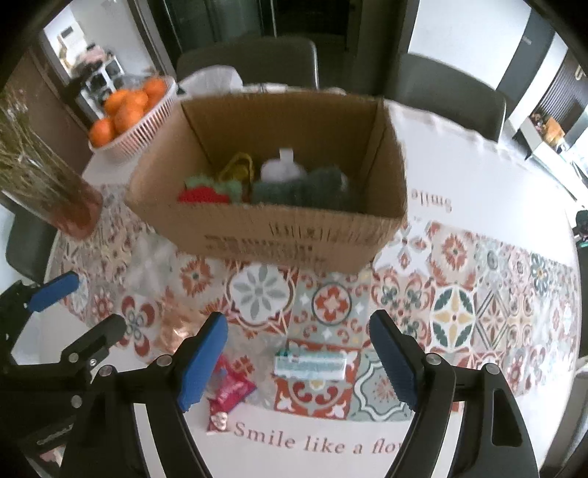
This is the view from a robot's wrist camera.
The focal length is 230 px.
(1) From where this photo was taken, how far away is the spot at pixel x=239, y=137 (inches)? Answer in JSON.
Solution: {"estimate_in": 10.2}
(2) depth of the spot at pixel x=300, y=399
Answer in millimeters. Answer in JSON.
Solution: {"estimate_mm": 239}
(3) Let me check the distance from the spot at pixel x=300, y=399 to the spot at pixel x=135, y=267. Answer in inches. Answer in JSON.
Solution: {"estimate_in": 12.4}
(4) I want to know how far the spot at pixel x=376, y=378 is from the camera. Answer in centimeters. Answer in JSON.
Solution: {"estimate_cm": 24.3}
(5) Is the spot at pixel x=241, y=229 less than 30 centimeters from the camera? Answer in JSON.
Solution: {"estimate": true}
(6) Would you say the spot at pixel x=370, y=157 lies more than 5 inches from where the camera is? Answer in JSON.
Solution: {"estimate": true}
